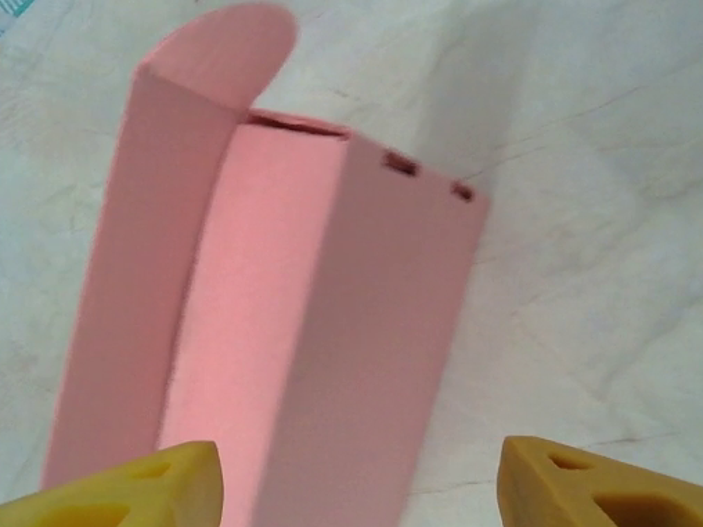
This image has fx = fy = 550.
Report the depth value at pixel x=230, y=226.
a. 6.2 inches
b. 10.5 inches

a

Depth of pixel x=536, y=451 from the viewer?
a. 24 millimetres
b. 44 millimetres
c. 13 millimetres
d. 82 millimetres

d

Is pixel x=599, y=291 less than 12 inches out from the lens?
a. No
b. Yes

b

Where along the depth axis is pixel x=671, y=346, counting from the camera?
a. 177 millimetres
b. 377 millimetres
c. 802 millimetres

a

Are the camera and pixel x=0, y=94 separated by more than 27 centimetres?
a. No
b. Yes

b

